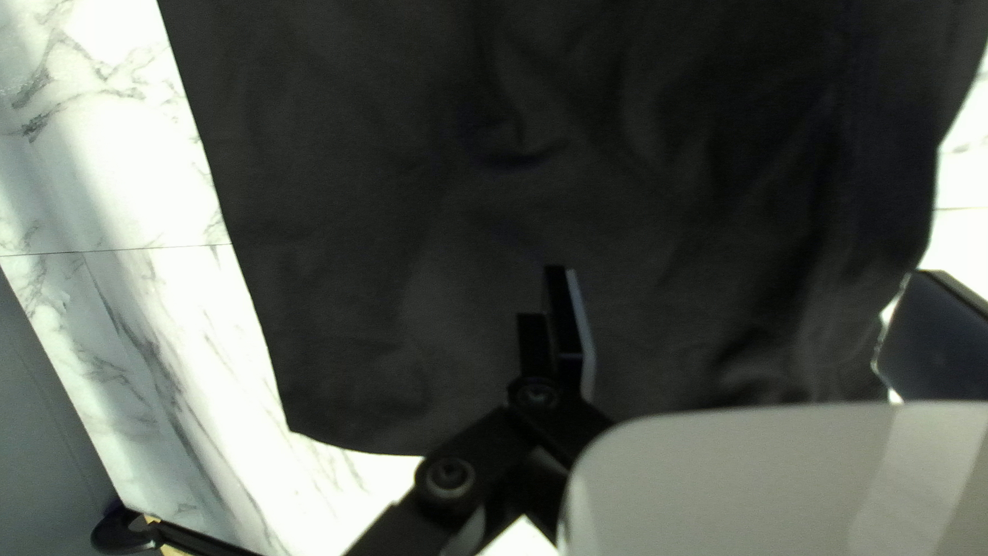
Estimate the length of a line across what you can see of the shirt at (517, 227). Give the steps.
Real size ≈ 35.4 cm
Opposite edges: (227, 227), (930, 227)
Apparent size = 930 - 227 = 703 px
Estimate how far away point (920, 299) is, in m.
0.132
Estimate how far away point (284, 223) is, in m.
0.326
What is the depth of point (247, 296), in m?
0.382
